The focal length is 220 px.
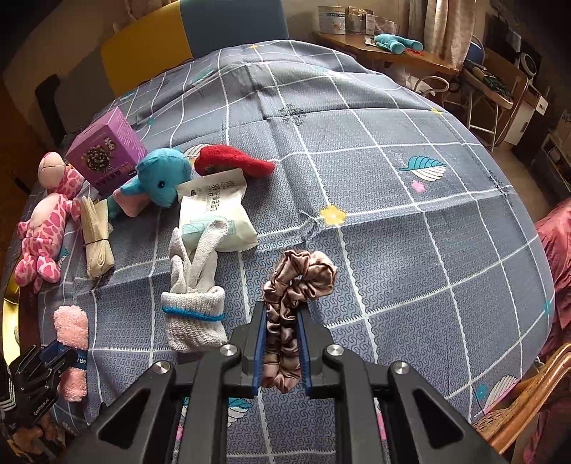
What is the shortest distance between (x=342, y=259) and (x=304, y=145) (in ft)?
0.562

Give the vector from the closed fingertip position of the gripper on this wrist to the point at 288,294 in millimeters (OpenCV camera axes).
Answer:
(3, -13, -18)

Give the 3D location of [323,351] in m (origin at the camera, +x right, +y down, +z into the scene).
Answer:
(0.017, 0.040, 0.079)

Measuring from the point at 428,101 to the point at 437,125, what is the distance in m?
0.115

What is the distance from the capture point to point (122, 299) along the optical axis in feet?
0.661

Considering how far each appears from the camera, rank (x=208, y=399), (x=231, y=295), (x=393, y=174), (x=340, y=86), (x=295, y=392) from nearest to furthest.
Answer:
(x=208, y=399)
(x=295, y=392)
(x=231, y=295)
(x=393, y=174)
(x=340, y=86)

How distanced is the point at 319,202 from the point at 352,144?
0.397ft

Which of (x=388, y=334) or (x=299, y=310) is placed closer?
(x=299, y=310)

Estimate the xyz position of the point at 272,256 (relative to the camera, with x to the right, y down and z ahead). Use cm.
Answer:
(-0.7, 0.6, 20.8)

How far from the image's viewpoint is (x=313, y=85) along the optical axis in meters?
0.325

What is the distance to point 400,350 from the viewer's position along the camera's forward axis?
152 mm

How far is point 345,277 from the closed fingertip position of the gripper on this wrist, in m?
0.080

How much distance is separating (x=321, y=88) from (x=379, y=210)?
28.1cm

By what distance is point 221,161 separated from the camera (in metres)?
0.223

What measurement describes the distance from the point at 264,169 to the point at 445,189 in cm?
23.3

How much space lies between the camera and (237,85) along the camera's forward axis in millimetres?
353

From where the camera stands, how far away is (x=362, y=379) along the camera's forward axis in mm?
61

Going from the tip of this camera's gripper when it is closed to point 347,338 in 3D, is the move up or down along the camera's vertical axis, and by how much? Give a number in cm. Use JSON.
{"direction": "down", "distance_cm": 3.5}

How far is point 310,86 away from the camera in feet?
1.070

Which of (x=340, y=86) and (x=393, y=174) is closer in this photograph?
(x=393, y=174)

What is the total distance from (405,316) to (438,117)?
0.396m

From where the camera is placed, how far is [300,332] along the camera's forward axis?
93 mm

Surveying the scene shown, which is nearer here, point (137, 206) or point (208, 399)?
point (208, 399)

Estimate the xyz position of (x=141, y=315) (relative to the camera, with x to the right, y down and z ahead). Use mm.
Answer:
(-149, 71, 193)

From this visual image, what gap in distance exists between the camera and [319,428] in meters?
0.131

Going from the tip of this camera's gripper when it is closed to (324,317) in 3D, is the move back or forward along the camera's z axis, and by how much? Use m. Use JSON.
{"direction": "forward", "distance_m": 0.040}

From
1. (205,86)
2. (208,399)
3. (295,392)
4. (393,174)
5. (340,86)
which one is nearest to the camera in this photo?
(208,399)
